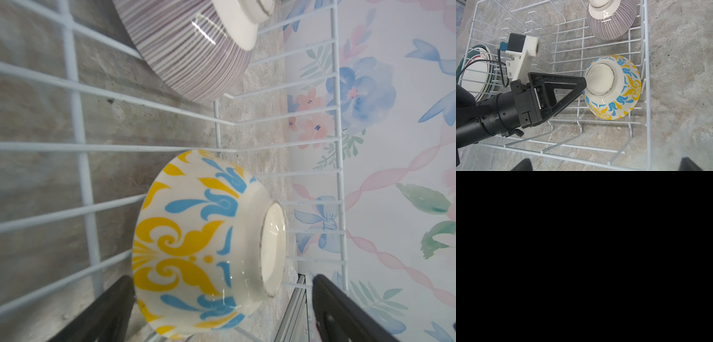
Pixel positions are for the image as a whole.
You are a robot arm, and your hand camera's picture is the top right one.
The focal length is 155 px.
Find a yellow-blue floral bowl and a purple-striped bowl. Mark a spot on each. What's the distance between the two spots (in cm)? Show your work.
Yellow-blue floral bowl: at (612, 86), depth ≈ 23.8 cm
Purple-striped bowl: at (614, 16), depth ≈ 29.3 cm
Gap in the image plane ≈ 12.2 cm
Depth gap = 29.3 - 23.8 = 5.5 cm
Straight-line distance = sqrt(gap in the image plane^2 + depth gap^2) = sqrt(12.2^2 + 5.5^2) = 13.4 cm
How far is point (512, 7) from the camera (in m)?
0.555
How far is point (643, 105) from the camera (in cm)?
30.1
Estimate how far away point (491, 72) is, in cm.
46.8
